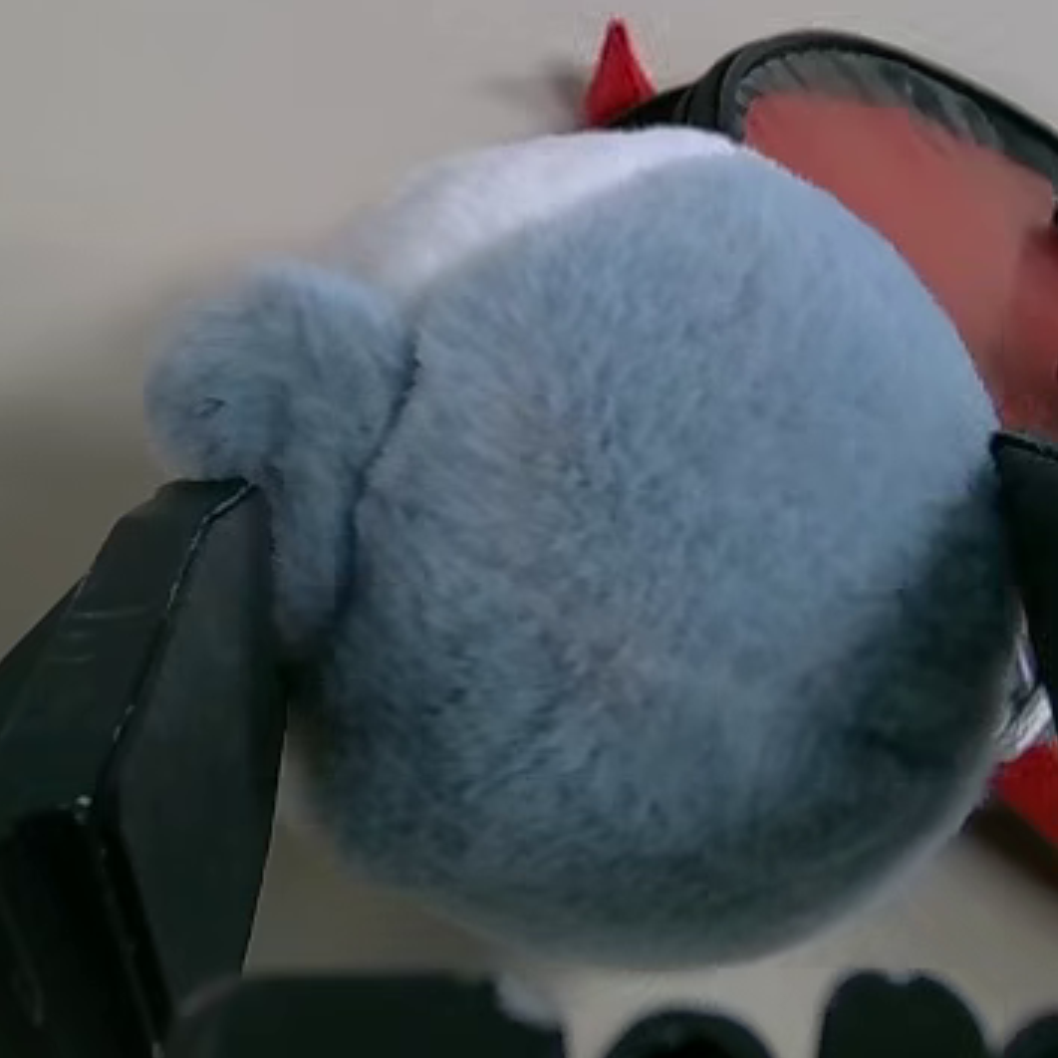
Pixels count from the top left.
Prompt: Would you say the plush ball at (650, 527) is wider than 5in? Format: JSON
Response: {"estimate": false}

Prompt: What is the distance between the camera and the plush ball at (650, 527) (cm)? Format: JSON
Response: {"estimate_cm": 9}

